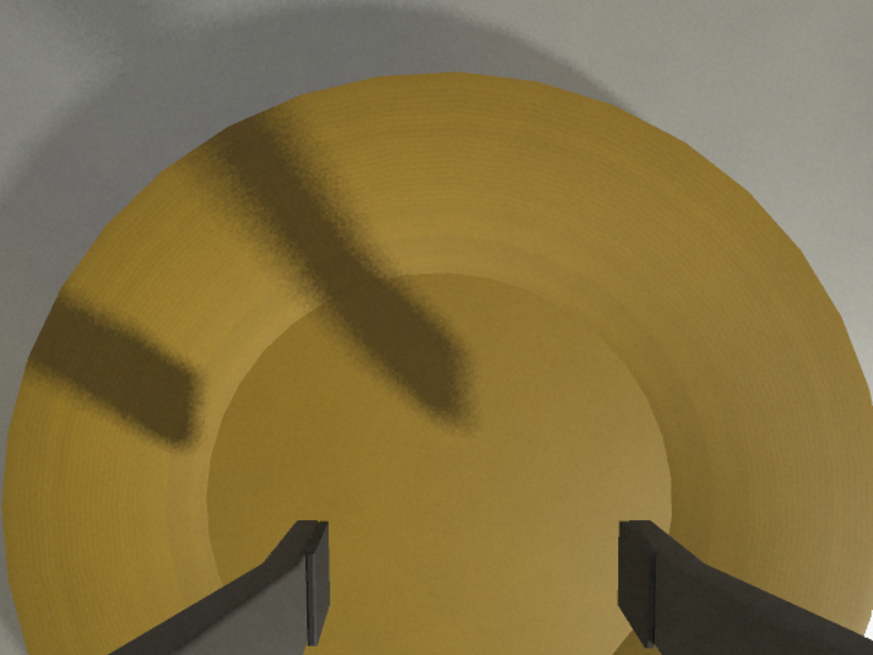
The sideways and vertical offset from the gripper's axis to the plate at (436, 390) is 0.01m to the left and 0.03m up.
The sideways and vertical offset from the gripper's axis to the surface at (643, 512) is 0.05m to the right and 0.00m up.
The sideways and vertical offset from the gripper's axis to the surface at (589, 245) is 0.03m to the right and 0.07m up.
The sideways and vertical offset from the gripper's axis to the surface at (798, 174) is 0.09m to the right and 0.09m up.
Depth-wise, along the approach, the surface at (798, 174) lies in front of the fingers by 0.03m.
The along-axis distance from the fingertips to the surface at (589, 245) works out to 0.02m.
